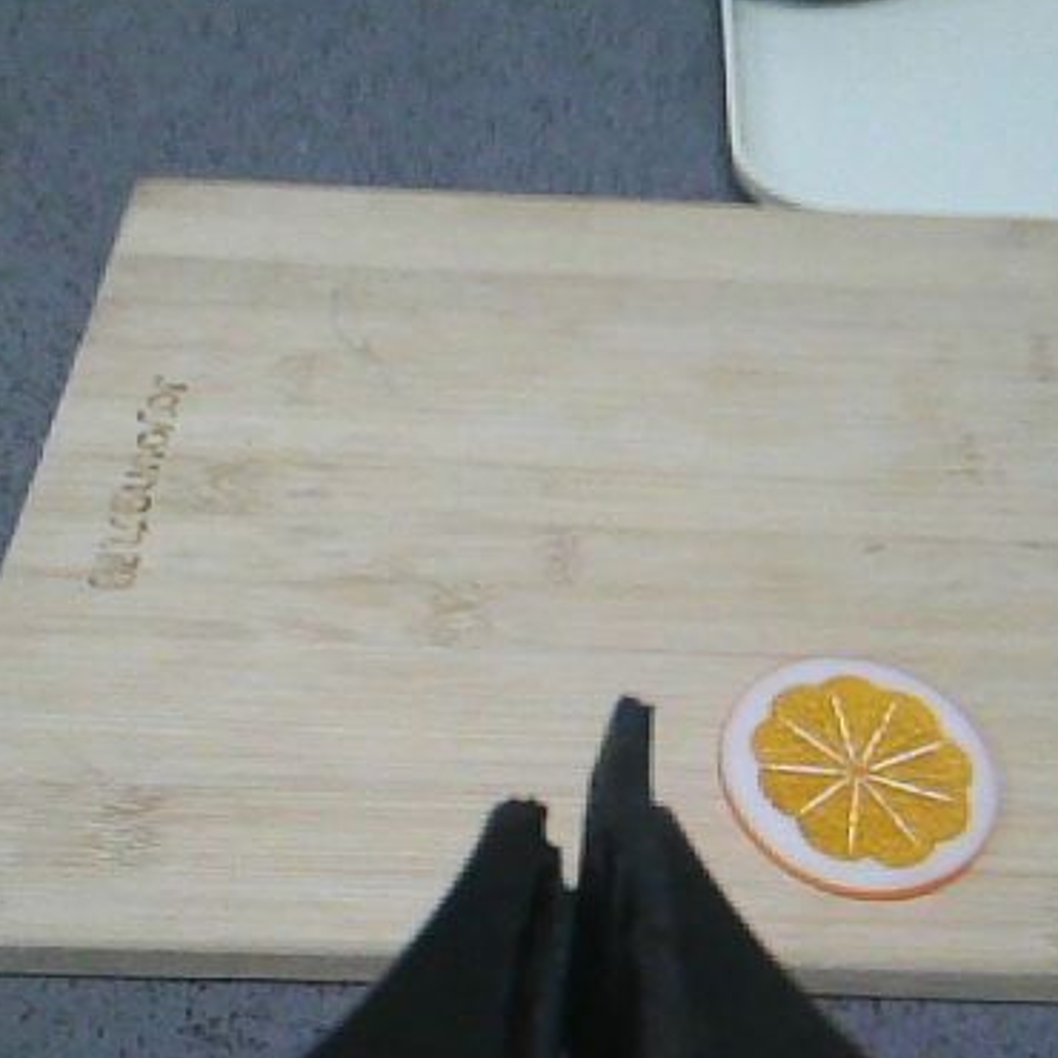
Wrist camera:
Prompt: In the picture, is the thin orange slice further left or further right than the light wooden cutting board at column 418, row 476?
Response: Right.

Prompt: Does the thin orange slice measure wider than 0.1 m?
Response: No.

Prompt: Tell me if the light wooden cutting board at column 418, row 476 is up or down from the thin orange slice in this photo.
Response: Up.

